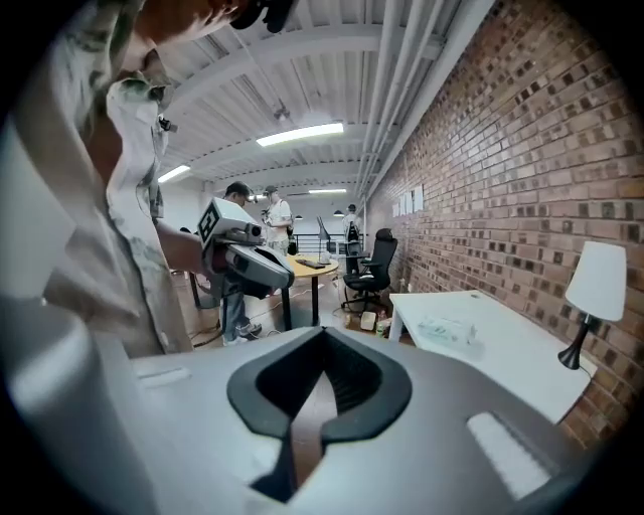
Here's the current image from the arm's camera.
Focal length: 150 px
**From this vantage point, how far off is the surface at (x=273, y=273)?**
0.6 feet

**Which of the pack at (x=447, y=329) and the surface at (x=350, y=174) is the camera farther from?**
the surface at (x=350, y=174)

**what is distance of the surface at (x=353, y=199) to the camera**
15.8 feet

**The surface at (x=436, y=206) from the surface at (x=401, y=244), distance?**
3.3 feet

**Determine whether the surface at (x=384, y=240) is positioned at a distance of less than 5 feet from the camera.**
no

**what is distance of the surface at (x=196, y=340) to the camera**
4.0 feet

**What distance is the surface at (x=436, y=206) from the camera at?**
3.9 feet

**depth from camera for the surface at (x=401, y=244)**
7.0 feet

